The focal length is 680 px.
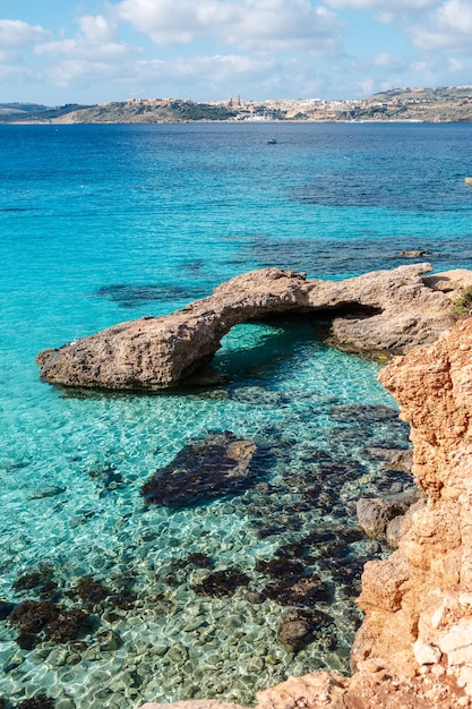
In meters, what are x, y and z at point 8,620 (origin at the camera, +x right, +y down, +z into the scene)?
(-3.64, 4.25, 10.93)

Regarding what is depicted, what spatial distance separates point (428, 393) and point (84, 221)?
45.6 m

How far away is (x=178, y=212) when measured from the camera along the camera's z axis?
53031mm

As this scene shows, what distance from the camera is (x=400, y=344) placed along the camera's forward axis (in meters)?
21.9

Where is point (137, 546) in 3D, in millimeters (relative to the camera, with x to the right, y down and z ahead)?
(-1829, 3564, 12688)

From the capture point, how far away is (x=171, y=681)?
9.73m

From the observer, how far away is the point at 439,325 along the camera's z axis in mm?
21594

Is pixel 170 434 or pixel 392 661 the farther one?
pixel 170 434

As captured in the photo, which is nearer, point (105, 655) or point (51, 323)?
point (105, 655)

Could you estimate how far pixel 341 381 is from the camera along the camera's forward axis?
64.9ft

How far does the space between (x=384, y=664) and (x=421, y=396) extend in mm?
2886

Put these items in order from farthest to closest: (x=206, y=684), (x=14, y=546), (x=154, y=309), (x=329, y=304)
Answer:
(x=154, y=309) > (x=329, y=304) > (x=14, y=546) > (x=206, y=684)

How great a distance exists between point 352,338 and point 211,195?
4200cm

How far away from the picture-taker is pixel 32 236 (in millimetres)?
44750

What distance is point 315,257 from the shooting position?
36.4 m

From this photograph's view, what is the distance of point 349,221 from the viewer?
4725 centimetres

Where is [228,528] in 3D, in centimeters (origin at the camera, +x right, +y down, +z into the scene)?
(-15, 333, 1309)

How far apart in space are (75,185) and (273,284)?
55.1 metres

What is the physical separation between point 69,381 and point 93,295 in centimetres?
1159

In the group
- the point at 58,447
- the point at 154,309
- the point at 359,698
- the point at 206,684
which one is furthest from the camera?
the point at 154,309

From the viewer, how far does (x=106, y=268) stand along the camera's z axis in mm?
35594

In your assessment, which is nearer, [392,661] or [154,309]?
[392,661]

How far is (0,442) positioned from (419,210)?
43.0 metres
